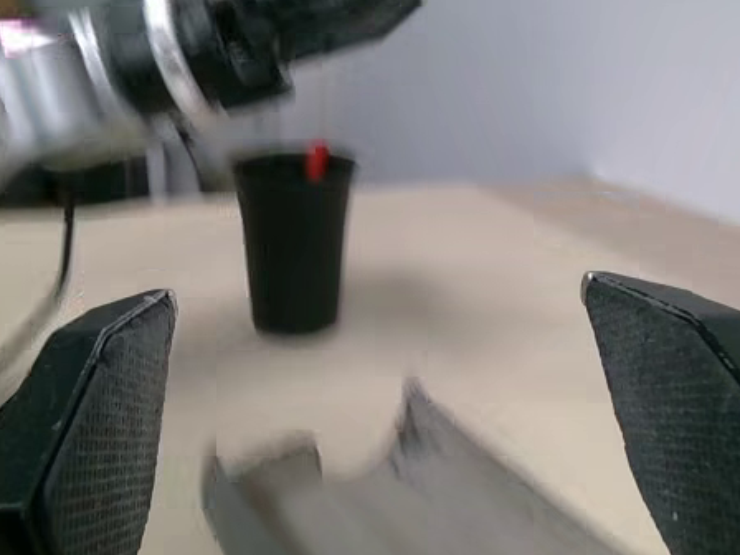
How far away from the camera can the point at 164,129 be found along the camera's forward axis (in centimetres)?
29.7

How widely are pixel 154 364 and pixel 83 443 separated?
0.98 inches

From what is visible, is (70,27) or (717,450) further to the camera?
(70,27)

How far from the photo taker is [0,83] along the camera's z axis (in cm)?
25.2

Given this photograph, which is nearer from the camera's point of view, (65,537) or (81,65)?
(65,537)

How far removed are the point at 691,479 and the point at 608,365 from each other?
0.02 metres

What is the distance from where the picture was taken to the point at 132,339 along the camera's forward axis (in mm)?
79

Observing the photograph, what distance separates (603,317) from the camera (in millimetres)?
99

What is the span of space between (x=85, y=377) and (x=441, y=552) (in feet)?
0.74

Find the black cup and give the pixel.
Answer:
(294,243)

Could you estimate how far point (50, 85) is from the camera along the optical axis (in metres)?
0.26

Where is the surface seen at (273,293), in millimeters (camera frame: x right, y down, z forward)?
(-61, 10, 410)

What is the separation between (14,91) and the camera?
25.4 centimetres

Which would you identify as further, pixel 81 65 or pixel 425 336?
pixel 425 336

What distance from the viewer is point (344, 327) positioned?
0.44 meters

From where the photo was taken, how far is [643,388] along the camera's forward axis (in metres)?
0.09

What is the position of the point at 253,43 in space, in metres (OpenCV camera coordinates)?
(-0.050, -0.099, 0.273)

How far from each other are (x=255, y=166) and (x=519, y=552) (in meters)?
0.28
